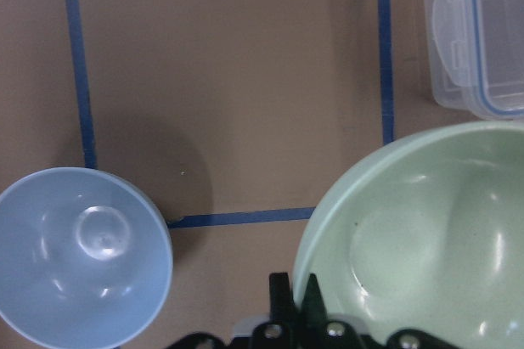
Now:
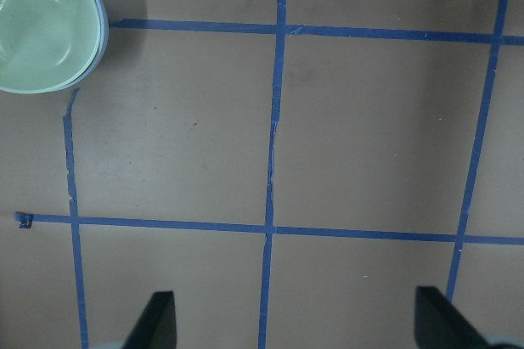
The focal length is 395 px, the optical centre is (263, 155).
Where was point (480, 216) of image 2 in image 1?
out of view
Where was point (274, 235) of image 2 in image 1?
out of view
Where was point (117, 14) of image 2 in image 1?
[176, 212]
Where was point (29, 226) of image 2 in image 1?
out of view
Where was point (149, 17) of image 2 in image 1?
[216, 211]
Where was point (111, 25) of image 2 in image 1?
[170, 226]
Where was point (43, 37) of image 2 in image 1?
[81, 258]
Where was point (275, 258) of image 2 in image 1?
out of view
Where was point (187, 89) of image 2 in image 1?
hidden
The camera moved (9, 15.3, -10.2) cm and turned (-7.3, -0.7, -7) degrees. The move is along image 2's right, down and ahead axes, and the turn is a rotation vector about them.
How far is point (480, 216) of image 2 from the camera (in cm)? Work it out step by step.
In image 1: out of view, so can't triangulate
Depth ≈ 48.5 cm
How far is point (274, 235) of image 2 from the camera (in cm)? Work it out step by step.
In image 1: out of view, so can't triangulate
Depth ≈ 49.8 cm
